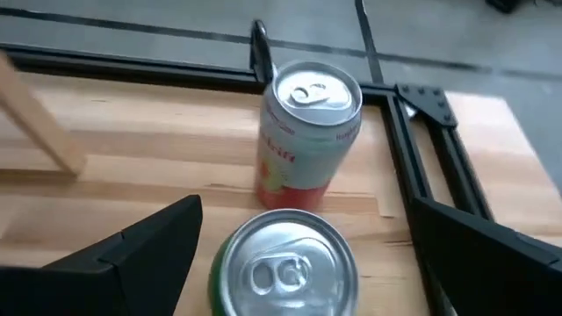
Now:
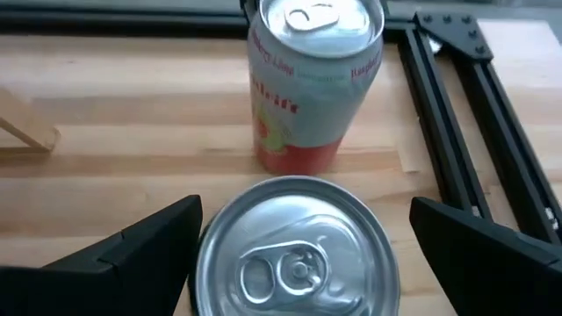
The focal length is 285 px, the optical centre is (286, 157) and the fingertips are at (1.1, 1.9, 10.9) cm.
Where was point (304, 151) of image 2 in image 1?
[297, 192]
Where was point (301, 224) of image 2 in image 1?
[294, 243]
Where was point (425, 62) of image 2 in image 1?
[402, 125]
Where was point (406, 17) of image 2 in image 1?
[388, 86]
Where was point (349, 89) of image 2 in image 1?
[334, 148]
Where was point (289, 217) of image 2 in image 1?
[286, 237]
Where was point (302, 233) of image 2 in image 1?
[294, 249]
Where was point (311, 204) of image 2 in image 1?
[302, 230]
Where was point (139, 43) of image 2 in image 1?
[163, 90]
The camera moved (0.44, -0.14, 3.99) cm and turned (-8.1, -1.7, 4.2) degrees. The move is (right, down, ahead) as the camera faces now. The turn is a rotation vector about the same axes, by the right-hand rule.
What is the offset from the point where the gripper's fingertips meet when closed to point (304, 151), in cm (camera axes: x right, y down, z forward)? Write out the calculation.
In image 1: (297, 192)
Lens distortion: small
Without the rotation = (297, 192) rotated by (8.1, 1.7, -4.2) degrees = (306, 150)
Shift in x = 306 - 304 = 2 px, too small to triangulate
Depth ≈ 17.4 cm
Right of the camera = (x - centre x) * depth / focal length = (304 - 286) * 17.4 / 285 = 1.1 cm
Down from the camera = (y - centre y) * depth / focal length = (151 - 157) * 17.4 / 285 = -0.4 cm
Offset = (right, down, depth) - fingertips = (1.1, -0.4, 17.4) - (1.1, 1.9, 10.9) = (0.0, -2.3, 6.5) cm
Between the fingers? no
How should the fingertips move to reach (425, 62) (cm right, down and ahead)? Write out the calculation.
In image 1: (402, 125)
Lens distortion: small
Without the rotation = (402, 125) rotated by (8.1, 1.7, -4.2) degrees = (411, 73)
Shift in x = 411 - 425 = -14 px
Pixels from centre = 411 - 286 = 125 px
Depth = (focal length * move right - pixels from centre * move ahead) / shift = (285 * 0.44 - 125 * 3.99) / (-14) = (125.4 - 498.75) / (-14) = -373.35 / (-14) = 26.7 cm
Right of the camera ≈ 13.2 cm
Down from the camera ≈ -9.0 cm
Offset = (right, down, depth) - fingertips = (13.2, -9.0, 26.7) - (1.1, 1.9, 10.9) = (12.1, -10.9, 15.8) cm
Between the fingers? no
